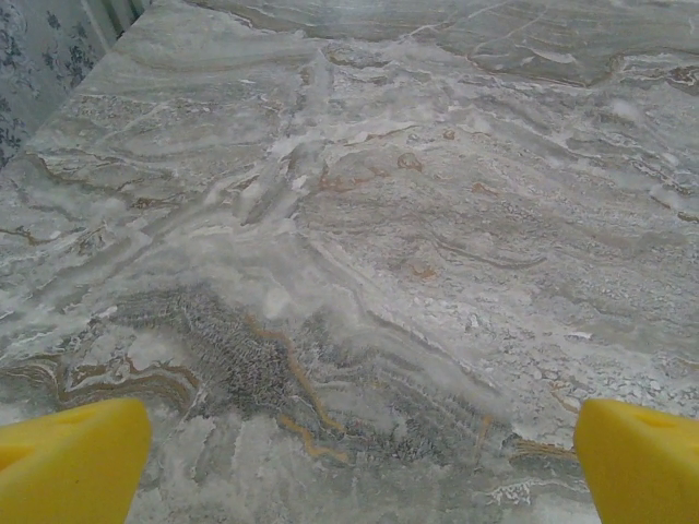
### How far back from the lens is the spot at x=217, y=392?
Around 16.2 cm.

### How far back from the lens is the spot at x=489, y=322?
Around 17.5 cm.

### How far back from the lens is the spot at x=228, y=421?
Around 15.5 cm.

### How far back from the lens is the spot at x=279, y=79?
Around 29.5 cm.

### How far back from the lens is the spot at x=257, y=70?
Around 30.3 cm.

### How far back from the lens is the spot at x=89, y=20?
Around 37.3 cm.

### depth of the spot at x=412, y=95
Around 27.6 cm.

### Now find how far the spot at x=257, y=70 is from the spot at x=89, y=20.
Around 19.5 cm.

